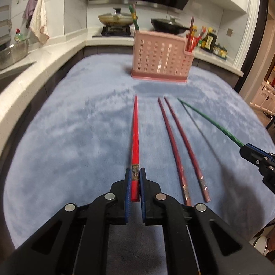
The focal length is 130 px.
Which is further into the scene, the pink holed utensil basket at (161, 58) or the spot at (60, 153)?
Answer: the pink holed utensil basket at (161, 58)
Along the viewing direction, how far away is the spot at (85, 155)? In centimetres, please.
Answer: 17.9 cm
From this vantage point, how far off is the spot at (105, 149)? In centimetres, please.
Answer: 19.1 cm
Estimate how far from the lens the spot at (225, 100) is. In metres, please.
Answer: 0.345 m
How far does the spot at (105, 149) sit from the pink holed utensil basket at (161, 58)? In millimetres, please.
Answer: 297 mm
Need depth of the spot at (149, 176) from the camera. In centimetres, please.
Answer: 17.6 cm
